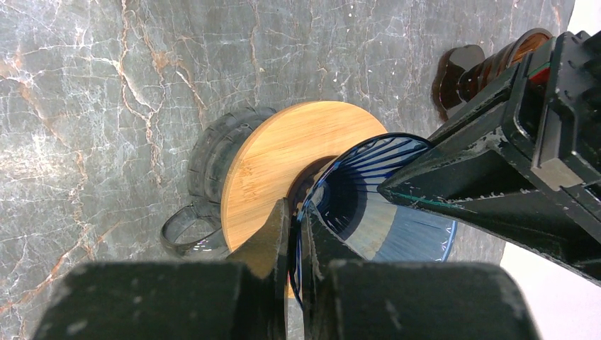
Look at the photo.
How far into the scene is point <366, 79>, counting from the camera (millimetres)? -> Point <366, 79> sits about 307 mm away.
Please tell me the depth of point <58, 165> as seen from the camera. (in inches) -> I'd say 7.9 in.
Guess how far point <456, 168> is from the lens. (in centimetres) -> It's 12.3 cm away.
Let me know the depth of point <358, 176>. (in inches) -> Its depth is about 6.7 in.
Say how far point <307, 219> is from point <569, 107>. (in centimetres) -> ~8.4 cm
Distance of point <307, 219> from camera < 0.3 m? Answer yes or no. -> Yes
